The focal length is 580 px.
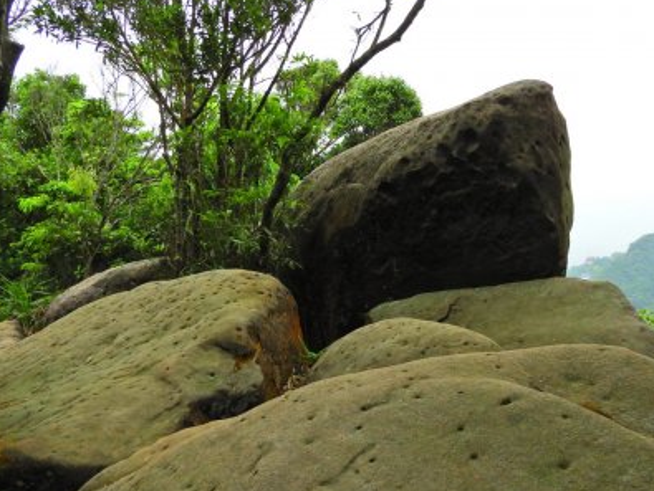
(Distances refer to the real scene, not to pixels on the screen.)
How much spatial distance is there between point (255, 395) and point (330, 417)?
166 centimetres

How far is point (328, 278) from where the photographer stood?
790cm

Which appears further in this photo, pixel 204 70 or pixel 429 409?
pixel 204 70

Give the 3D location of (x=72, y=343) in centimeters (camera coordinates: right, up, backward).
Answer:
(-259, -101, -625)

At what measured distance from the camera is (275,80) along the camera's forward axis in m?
9.21

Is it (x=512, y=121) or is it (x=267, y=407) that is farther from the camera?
(x=512, y=121)

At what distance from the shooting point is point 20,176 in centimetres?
1664

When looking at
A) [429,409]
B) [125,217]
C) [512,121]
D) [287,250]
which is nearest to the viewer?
[429,409]

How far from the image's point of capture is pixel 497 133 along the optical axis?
667 cm

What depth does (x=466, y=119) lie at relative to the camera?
684cm

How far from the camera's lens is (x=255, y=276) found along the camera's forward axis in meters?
6.09

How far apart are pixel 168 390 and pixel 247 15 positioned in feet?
17.8

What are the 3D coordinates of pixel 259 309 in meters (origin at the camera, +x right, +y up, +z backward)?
(-0.61, -0.60, -5.42)

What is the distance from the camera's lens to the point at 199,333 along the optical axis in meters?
5.15

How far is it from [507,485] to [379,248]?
198 inches

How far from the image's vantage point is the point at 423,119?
7.48m

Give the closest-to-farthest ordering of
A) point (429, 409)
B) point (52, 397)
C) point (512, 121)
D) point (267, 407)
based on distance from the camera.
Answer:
1. point (429, 409)
2. point (267, 407)
3. point (52, 397)
4. point (512, 121)

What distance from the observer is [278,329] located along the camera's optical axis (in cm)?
554

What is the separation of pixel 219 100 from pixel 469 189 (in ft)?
13.0

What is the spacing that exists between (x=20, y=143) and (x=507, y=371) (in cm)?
1914

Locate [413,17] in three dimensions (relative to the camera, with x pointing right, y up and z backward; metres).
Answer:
(1.37, 3.59, -9.27)

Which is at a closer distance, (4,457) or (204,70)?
(4,457)

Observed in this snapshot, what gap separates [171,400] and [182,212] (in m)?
4.61
